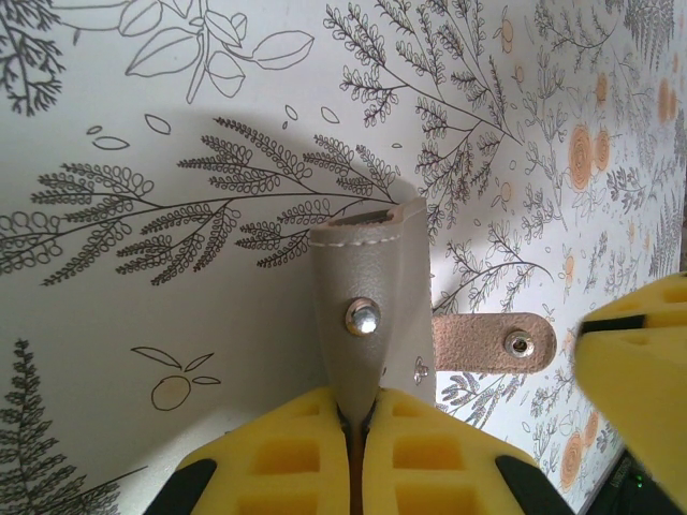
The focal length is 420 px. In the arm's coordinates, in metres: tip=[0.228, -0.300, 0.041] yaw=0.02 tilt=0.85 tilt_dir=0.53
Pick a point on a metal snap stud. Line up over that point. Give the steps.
Metal snap stud: pixel (363, 315)
Going straight down, the gripper lands at: (283, 380)
Gap right in the image ≈ -0.012 m (as if seen from straight overhead; perspective puts the point's pixel right of the landing spot)
Gap up in the image ≈ 0.025 m
Image right, in the arm's axes = (cos(yaw), sin(yaw)) = (cos(0.02), sin(0.02)) = (1.000, 0.020)
Image up, in the arm's axes = (-sin(yaw), cos(yaw)) = (-0.020, 1.000)
Move = gap right * image right + gap up * image up = -0.012 * (1.000, 0.020) + 0.025 * (-0.020, 1.000) = (-0.013, 0.025) m
New position = tip + move = (0.228, -0.300) + (-0.013, 0.025) = (0.215, -0.275) m
Distance to move = sqrt((-0.013)^2 + 0.025^2) = 0.028 m
Lined up before moving (within 0.02 m)? 0.028 >= 0.02, so no
